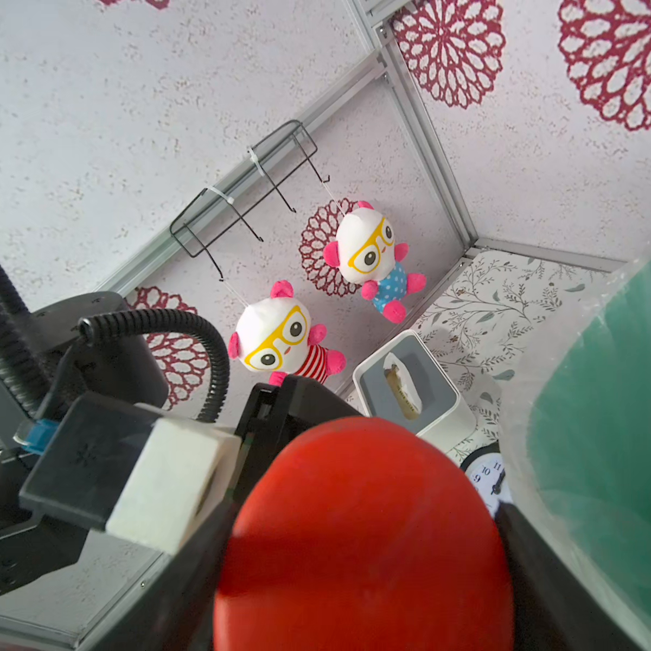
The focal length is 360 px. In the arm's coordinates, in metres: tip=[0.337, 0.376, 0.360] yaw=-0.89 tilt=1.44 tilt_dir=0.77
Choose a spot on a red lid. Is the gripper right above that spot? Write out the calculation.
Red lid: pixel (365, 561)
Spot straight below the gripper: (368, 526)
Gap right in the picture ≈ 0.006 m
Gap up in the picture ≈ -0.013 m
Picture right, in the arm's axes = (cos(yaw), sin(yaw)) = (cos(-0.89), sin(-0.89)) = (0.629, -0.777)
Picture up, in the arm's axes = (-sin(yaw), cos(yaw)) = (0.777, 0.629)
Move = gap right × picture right + gap up × picture up = 0.006 × (0.629, -0.777) + (-0.013) × (0.777, 0.629) = (-0.006, -0.013) m
Goal = tip + move = (0.337, 0.376) + (-0.006, -0.013) = (0.331, 0.363) m
Distance to move = √((-0.006)² + (-0.013)²) = 0.014 m
Lined up (within 0.02 m)? 0.014 < 0.02, so yes
